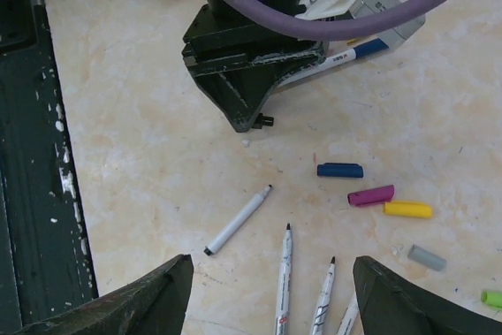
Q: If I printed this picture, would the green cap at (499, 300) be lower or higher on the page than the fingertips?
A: The green cap at (499, 300) is lower in the picture.
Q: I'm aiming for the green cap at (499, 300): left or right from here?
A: Relative to my fingers, the green cap at (499, 300) is on my right.
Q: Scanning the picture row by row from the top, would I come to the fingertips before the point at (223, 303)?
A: Yes.
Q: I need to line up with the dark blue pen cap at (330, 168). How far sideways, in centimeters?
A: Centering the tool tip on the dark blue pen cap at (330, 168) calls for a sideways translation of 4.8 cm right.
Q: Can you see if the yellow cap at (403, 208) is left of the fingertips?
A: No.
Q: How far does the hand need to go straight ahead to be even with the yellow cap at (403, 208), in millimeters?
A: Depth-wise, along the approach, the yellow cap at (403, 208) lies in front of the fingers by 123 mm.
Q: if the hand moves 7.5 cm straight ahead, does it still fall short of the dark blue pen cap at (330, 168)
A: Yes.
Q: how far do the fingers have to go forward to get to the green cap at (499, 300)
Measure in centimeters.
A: Depth-wise, along the approach, the green cap at (499, 300) lies in front of the fingers by 5.1 cm.
